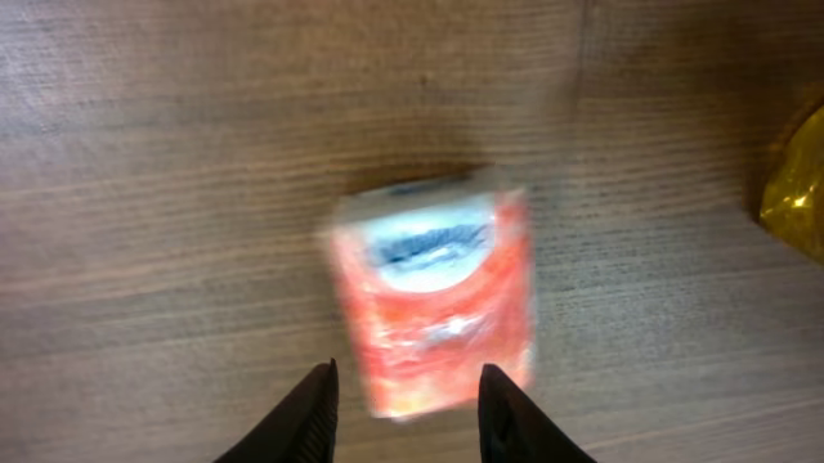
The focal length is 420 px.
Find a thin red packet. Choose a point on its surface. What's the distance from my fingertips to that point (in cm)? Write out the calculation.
Where the fingertips would meet: pixel (406, 383), depth ≈ 9.5 cm
Thin red packet: pixel (430, 236), depth ≈ 11.7 cm
Forward = object depth - fingertip depth = 11.7 - 9.5 = 2.2 cm
Right of the fingertips ≈ 0.7 cm
Down from the fingertips ≈ -3.3 cm
Distance = √(forward² + right² + down²) = √(2.2² + 0.7² + (-3.3)²) = 4.0 cm
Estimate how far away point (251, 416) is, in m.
0.163
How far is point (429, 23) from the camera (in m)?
0.117
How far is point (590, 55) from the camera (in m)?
0.128
